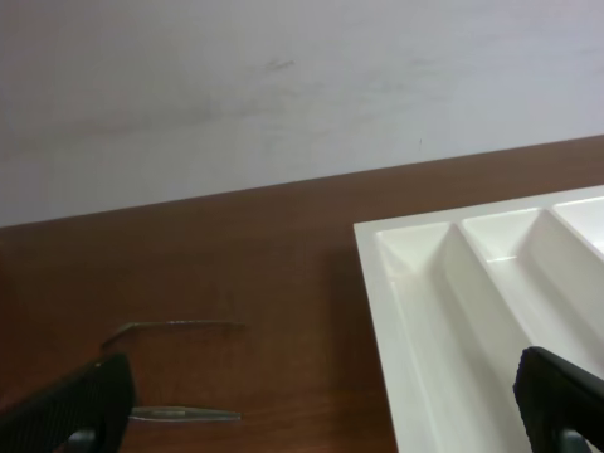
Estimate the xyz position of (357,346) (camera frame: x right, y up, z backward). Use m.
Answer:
(0.046, -0.098, -0.331)

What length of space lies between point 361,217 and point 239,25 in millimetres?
291

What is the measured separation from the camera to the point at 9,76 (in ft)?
1.857

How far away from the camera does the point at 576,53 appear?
53.1 cm

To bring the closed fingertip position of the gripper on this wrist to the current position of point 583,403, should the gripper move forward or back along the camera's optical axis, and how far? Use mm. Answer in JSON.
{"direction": "back", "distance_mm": 27}

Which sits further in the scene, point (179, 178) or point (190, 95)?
point (179, 178)

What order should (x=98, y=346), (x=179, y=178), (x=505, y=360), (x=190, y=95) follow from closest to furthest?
(x=505, y=360) < (x=98, y=346) < (x=190, y=95) < (x=179, y=178)

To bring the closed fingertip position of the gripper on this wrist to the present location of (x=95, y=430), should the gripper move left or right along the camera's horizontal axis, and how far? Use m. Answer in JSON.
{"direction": "left", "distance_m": 0.047}

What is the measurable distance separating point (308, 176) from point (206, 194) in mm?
160

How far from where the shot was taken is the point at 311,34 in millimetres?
532

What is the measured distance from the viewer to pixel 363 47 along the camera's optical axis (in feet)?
1.759

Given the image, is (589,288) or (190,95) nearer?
(589,288)

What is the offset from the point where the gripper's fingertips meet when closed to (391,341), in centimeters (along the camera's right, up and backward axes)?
(5.3, -4.0, -16.5)

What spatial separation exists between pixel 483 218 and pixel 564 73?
13.21 inches

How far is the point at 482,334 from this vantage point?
1.027 feet

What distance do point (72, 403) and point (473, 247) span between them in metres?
0.317

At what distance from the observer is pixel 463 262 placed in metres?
0.351

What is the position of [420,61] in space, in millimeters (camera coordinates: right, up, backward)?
(161, 224, -542)

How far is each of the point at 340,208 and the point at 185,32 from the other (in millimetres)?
302

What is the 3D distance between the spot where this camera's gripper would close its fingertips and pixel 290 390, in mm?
230

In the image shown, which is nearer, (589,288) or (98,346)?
(589,288)

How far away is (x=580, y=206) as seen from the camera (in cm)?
36.0

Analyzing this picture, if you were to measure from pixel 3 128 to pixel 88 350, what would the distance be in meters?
0.400

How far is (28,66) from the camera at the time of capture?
55.9 cm

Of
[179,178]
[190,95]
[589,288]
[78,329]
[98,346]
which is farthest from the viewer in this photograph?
[179,178]

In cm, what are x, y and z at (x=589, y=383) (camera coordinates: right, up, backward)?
(5.2, -2.8, -6.9)

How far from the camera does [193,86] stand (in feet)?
1.856
